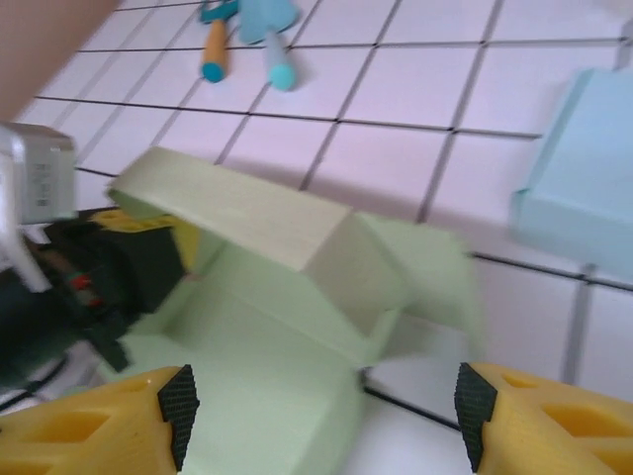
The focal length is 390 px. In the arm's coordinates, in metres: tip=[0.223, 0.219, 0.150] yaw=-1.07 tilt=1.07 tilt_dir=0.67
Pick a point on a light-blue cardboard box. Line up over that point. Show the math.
Light-blue cardboard box: at (572, 212)
Spot straight below the gripper: (406, 446)
Error right in the picture: about 0.104 m
Error up in the picture: about 0.098 m
Picture right, in the arm's axes = (cos(yaw), sin(yaw)) = (cos(-1.07), sin(-1.07)) = (0.480, -0.877)
Picture up, in the arm's axes = (-sin(yaw), cos(yaw)) = (0.877, 0.480)
Move = error right * picture right + error up * picture up = 0.104 * (0.480, -0.877) + 0.098 * (0.877, 0.480) = (0.136, -0.044) m
Target = tip + move = (0.223, 0.219) + (0.136, -0.044) = (0.359, 0.175) m
Distance to move = sqrt(0.136^2 + (-0.044)^2) = 0.143 m
Lined up before the move (within 0.02 m)? 0.143 >= 0.02, so no
